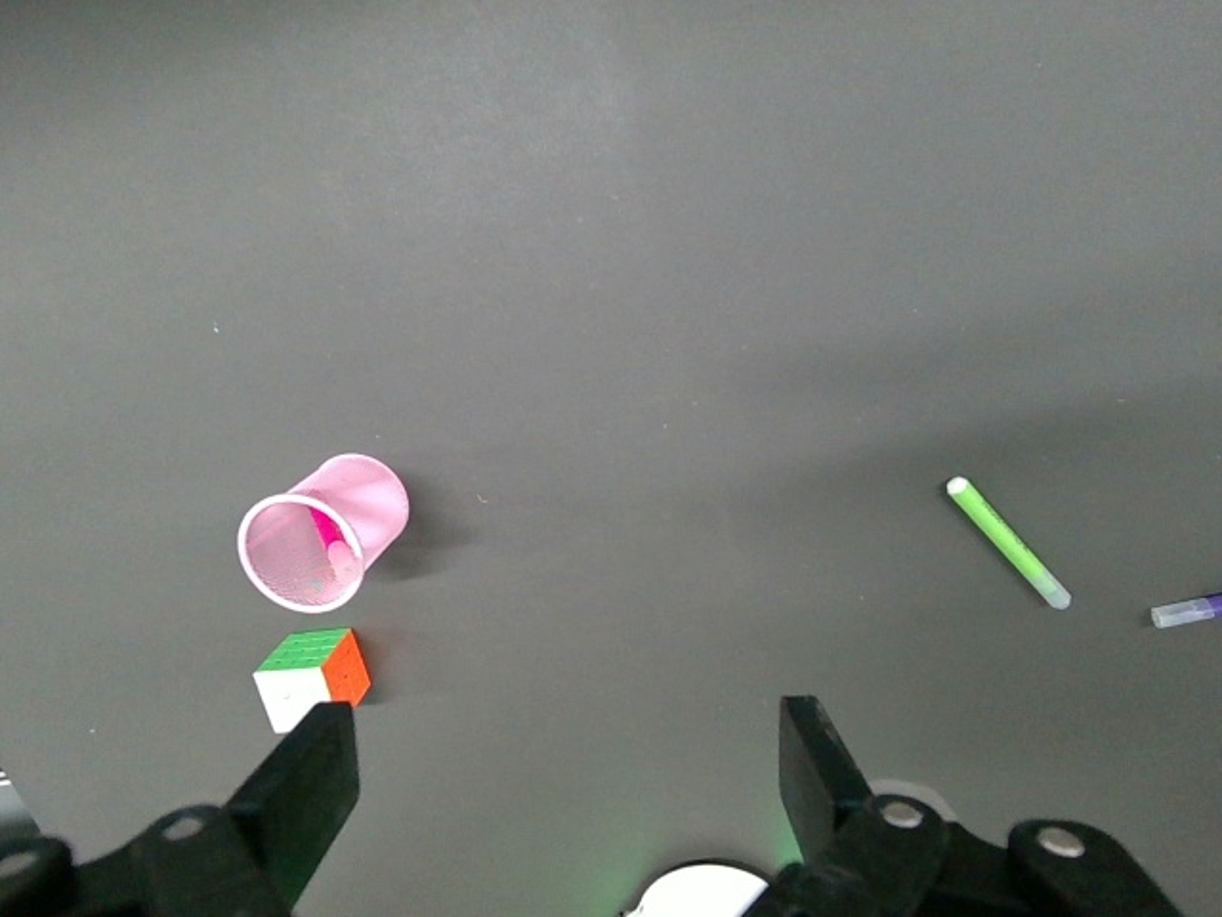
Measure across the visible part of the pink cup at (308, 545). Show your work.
Actual size ≈ 12.9 cm
Edge pixels: (262, 592), (387, 467)
Size in the image = √((387 - 262)² + (592 - 467)²) = 177 px
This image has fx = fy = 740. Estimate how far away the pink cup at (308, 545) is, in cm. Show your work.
Distance from the camera = focal length · actual size / size in the image = 740 · 12.9 / 177 = 53.9 cm
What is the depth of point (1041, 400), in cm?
50.8
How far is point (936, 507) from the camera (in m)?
0.54
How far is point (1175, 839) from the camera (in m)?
0.61
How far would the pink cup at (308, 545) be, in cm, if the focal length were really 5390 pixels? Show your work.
Distance from the camera = focal length · actual size / size in the image = 5390 · 12.9 / 177 = 392.8 cm
